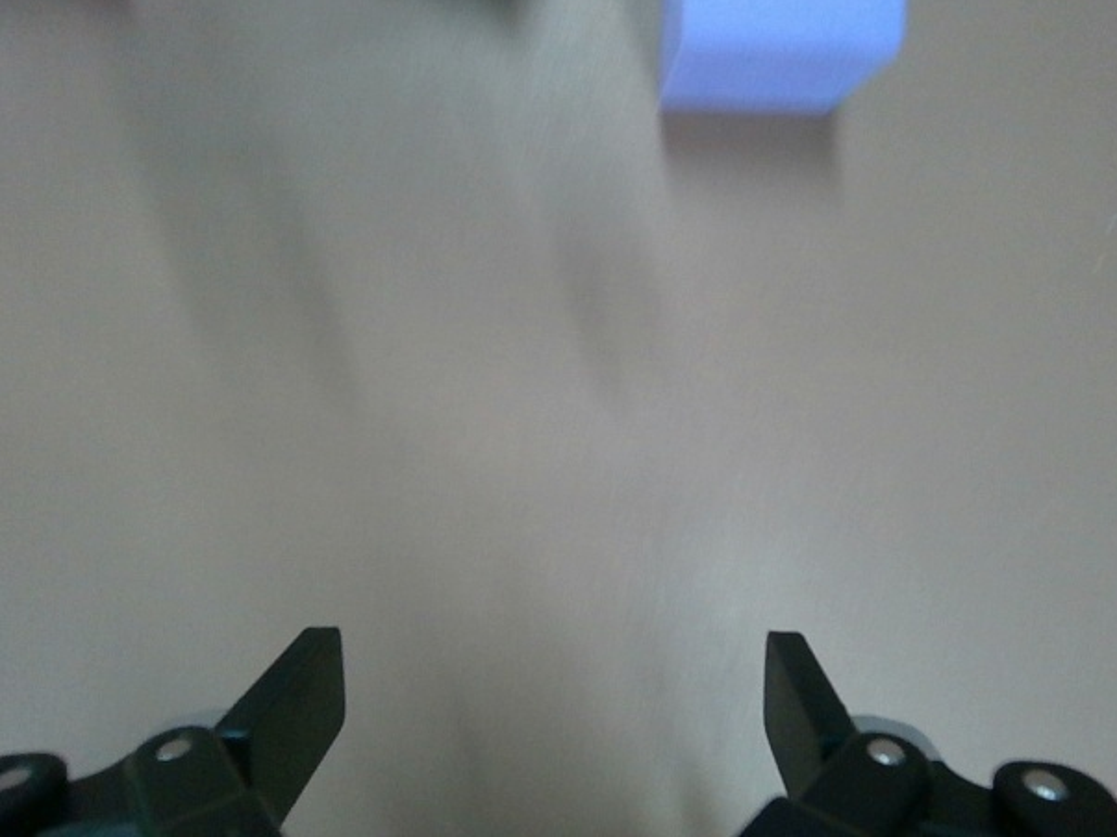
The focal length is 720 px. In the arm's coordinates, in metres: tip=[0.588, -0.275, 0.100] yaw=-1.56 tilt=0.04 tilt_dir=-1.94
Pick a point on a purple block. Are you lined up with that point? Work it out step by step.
Purple block: at (788, 24)
Going straight down, the gripper lands at: (559, 536)
Offset right in the picture ~ 0.068 m
Offset up in the picture ~ 0.159 m
Picture right, in the arm's axes = (cos(yaw), sin(yaw)) = (cos(-1.56), sin(-1.56)) = (0.011, -1.000)
Picture up, in the arm's axes = (-sin(yaw), cos(yaw)) = (1.000, 0.011)
Move = offset right * picture right + offset up * picture up = 0.068 * (0.011, -1.000) + 0.159 * (1.000, 0.011) = (0.160, -0.066) m
Target = tip + move = (0.588, -0.275) + (0.160, -0.066) = (0.748, -0.341) m
Length of the move = sqrt(0.160**2 + (-0.066)**2) = 0.173 m
Lined up (within 0.02 m)? 0.173 >= 0.02, so no
